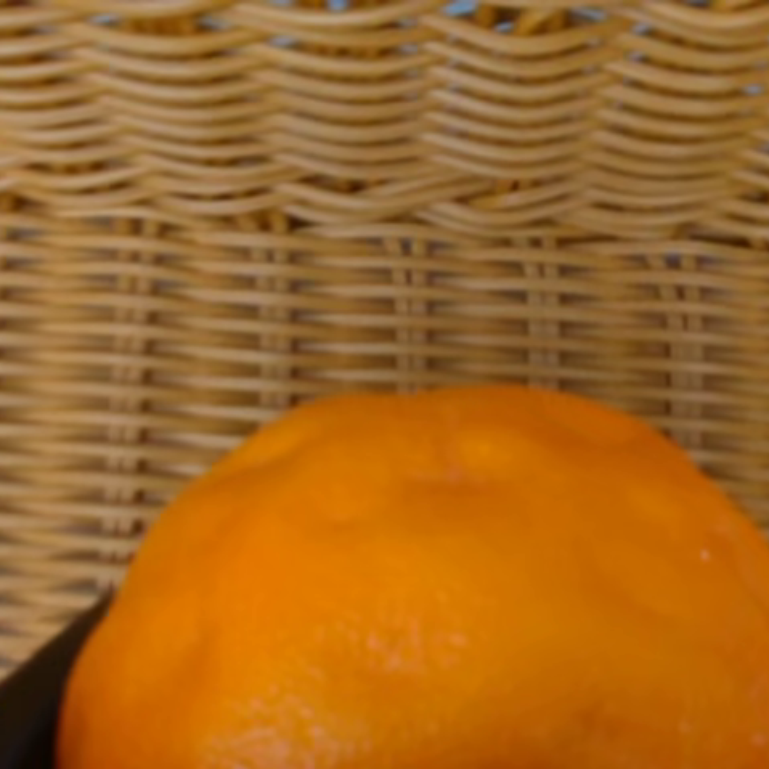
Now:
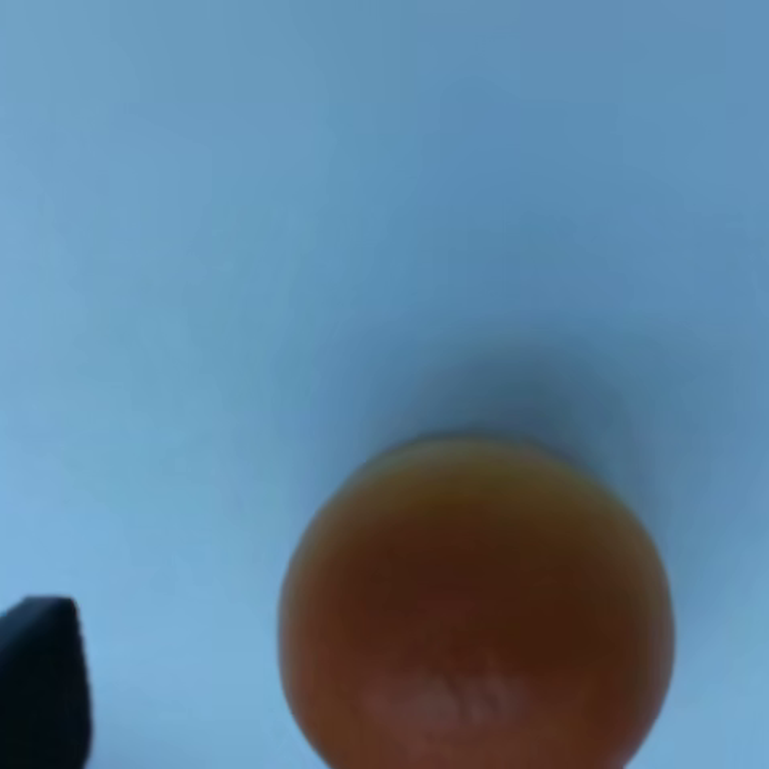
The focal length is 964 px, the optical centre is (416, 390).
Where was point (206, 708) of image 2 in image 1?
out of view
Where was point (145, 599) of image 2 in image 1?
out of view
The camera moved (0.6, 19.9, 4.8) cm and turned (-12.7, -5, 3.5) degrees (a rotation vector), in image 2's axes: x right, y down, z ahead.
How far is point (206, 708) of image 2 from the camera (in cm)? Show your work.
Match in image 1: out of view, so can't triangulate
Estimated depth: about 20.3 cm
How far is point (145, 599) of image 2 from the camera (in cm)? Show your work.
Match in image 1: out of view, so can't triangulate
Estimated depth: about 19.9 cm
